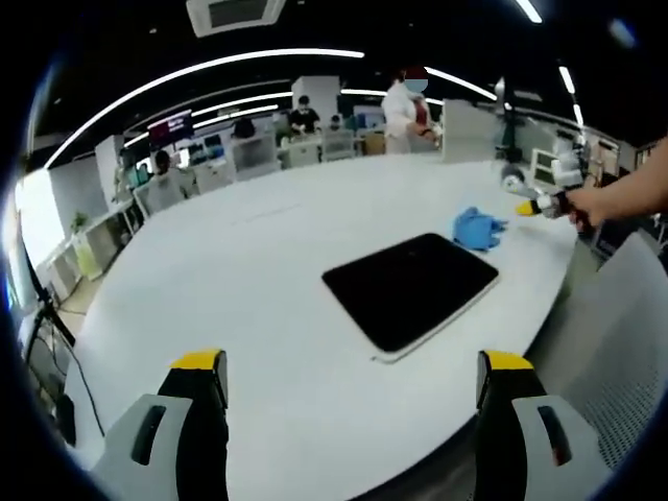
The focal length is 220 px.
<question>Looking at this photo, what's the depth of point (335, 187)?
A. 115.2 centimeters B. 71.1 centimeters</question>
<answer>B.</answer>
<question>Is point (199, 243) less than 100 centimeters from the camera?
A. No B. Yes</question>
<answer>B.</answer>
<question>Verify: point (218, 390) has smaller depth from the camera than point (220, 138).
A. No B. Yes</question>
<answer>B.</answer>
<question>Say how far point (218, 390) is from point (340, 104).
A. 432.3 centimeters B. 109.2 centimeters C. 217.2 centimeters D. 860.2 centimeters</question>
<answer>A.</answer>
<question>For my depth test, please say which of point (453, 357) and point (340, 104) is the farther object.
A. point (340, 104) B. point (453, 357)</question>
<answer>A.</answer>
